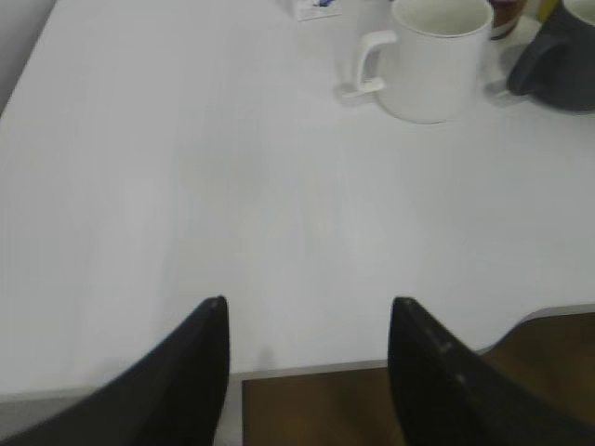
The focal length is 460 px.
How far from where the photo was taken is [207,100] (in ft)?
1.428

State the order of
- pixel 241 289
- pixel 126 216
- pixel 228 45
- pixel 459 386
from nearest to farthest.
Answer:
pixel 459 386
pixel 241 289
pixel 126 216
pixel 228 45

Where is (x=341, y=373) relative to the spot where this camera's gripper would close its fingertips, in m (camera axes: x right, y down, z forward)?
(0.024, 0.065, 0.157)

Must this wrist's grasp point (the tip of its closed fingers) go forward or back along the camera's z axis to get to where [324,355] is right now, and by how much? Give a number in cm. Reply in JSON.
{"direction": "forward", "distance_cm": 16.3}

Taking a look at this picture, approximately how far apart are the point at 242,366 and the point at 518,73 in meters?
0.321

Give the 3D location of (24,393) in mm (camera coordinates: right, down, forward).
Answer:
(-162, 111, 274)

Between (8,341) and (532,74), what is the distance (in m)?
0.438

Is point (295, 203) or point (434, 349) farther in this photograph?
point (295, 203)

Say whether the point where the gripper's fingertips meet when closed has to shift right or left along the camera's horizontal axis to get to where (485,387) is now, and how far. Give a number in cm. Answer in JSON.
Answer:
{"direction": "right", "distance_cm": 2.8}

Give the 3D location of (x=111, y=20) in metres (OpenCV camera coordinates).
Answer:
(-0.212, -0.212, 0.524)

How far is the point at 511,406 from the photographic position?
71 mm

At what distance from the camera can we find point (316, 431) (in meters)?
0.259

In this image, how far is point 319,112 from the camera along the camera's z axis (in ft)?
1.379

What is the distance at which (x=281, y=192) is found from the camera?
36.3cm

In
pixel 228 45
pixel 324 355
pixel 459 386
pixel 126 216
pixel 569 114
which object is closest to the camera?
pixel 459 386

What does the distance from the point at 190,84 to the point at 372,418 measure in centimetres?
34.0

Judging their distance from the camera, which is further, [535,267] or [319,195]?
[319,195]

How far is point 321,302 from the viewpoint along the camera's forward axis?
305 mm

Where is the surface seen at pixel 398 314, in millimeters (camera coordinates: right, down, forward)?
(24, 25, 107)

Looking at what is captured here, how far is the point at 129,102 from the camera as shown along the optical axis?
0.435 m

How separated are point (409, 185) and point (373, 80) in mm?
103

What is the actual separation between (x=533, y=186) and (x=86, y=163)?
36.3 centimetres

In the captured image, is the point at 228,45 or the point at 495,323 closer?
the point at 495,323

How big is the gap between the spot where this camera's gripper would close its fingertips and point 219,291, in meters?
0.201

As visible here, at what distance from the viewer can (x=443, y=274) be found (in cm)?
31.5

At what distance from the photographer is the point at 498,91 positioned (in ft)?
1.417

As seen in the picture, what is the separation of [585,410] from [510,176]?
17.5 cm
